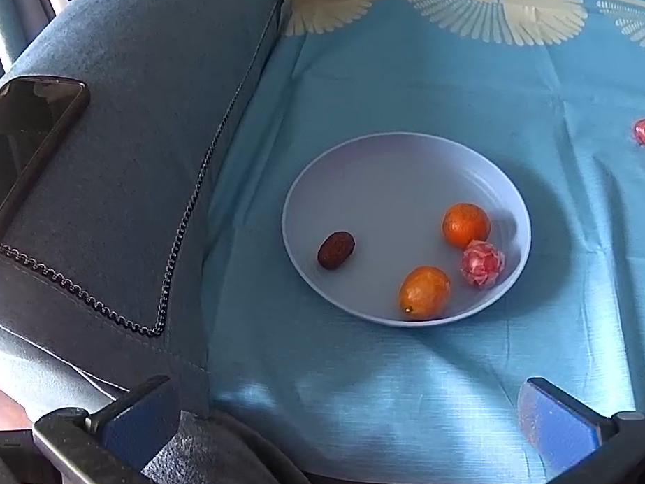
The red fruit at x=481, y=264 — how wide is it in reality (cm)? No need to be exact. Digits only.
3

